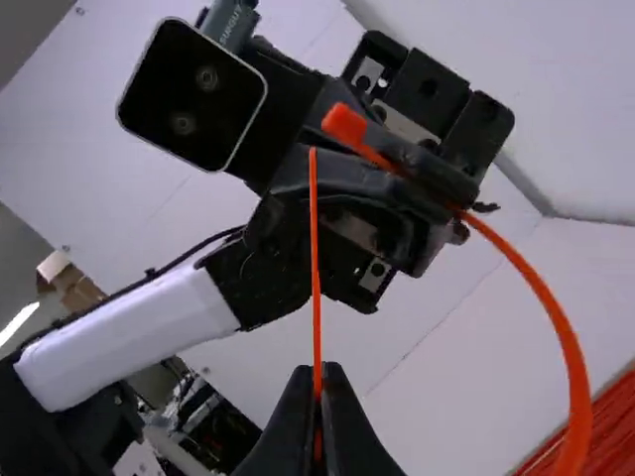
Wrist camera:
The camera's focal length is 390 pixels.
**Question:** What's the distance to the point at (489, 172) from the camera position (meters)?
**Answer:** 0.821 m

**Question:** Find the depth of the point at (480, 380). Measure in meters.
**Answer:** 0.622 m

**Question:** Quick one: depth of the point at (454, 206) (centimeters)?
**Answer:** 8.0 cm

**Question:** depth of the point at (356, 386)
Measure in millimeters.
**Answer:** 866 mm

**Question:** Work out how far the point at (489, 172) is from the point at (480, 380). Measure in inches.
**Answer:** 17.1 in

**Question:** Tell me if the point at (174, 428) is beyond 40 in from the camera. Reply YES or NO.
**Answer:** YES

